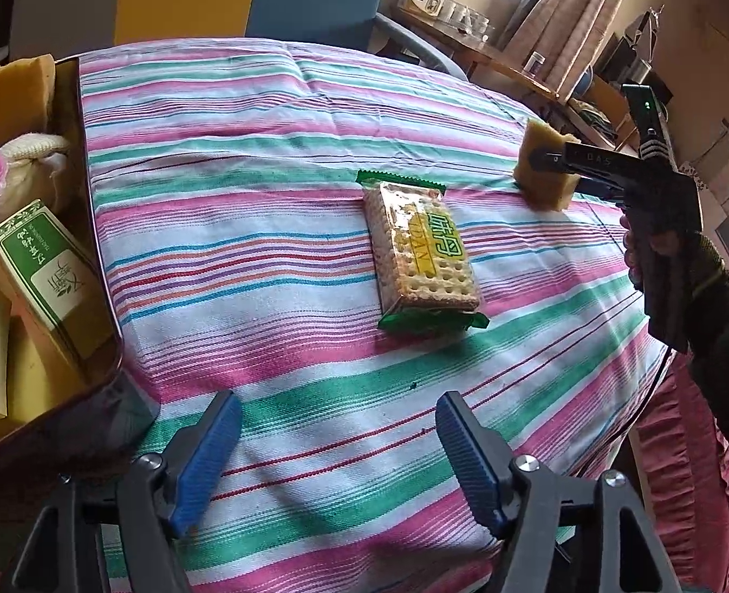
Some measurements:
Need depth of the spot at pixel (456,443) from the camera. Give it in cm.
9.3 cm

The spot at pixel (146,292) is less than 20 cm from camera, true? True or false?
true

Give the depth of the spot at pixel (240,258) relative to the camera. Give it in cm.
14.7 cm

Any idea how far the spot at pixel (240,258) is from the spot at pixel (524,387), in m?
0.159 m

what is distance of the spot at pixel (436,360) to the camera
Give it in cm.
15.2 cm

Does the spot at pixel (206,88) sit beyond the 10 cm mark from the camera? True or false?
true

